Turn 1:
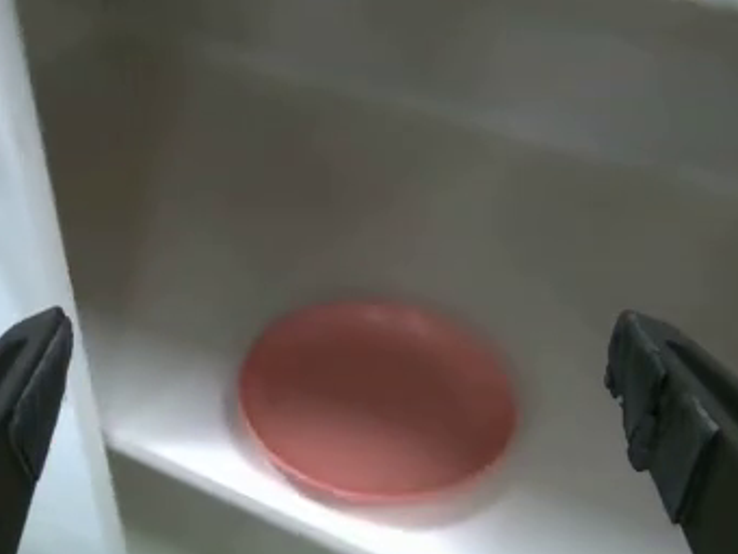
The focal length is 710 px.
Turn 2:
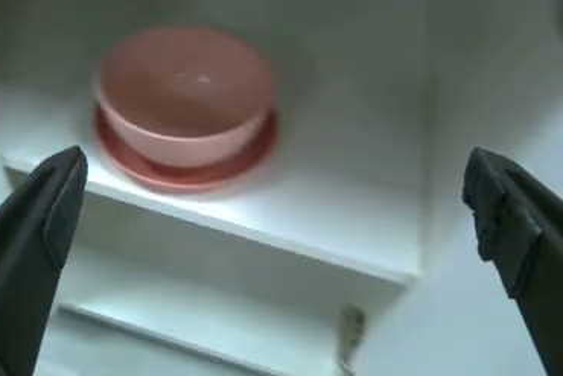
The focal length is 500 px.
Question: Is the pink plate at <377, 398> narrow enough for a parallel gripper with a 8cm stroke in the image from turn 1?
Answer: no

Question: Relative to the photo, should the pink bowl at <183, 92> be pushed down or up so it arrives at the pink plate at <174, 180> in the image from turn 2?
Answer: down

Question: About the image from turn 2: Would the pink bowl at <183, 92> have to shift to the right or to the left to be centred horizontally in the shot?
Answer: right

